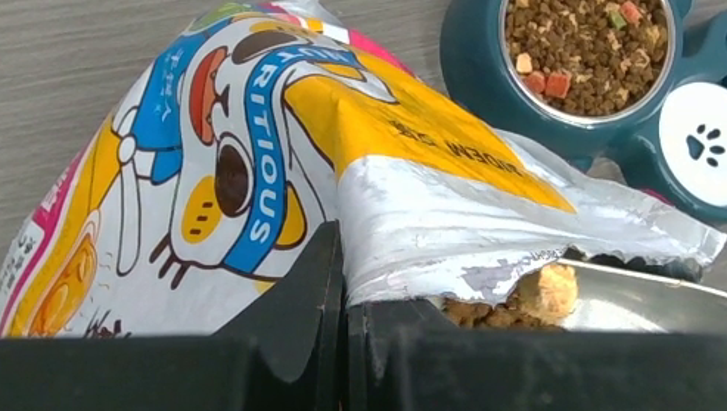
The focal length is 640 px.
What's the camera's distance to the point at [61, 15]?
41.0 centimetres
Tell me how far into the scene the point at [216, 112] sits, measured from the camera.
19.3 centimetres
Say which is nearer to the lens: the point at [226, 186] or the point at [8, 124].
The point at [226, 186]
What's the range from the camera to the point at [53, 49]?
40.6 centimetres
